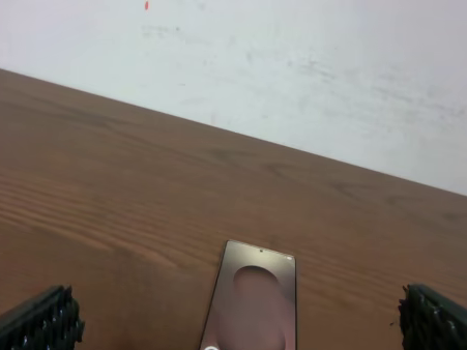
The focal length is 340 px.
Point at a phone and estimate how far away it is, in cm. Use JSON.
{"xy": [250, 331], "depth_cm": 27.1}
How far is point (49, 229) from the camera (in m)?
0.316
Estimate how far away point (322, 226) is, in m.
0.436
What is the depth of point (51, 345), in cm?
7.8
